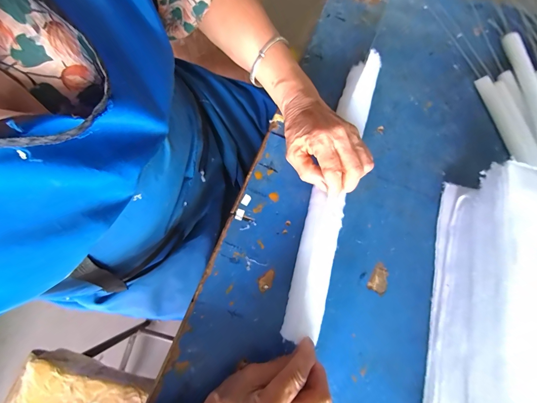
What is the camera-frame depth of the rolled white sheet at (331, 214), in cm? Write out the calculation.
Opposite edges: (361, 61), (296, 345)
Real size across the line of sight ≈ 32.8 cm
Apparent size = √((361 − 296)² + (345 − 61)²) = 291 px
Focal length ≈ 250 px
Depth = focal length × real size ÷ apparent size = 250 × 32.8 ÷ 291 = 28.2 cm
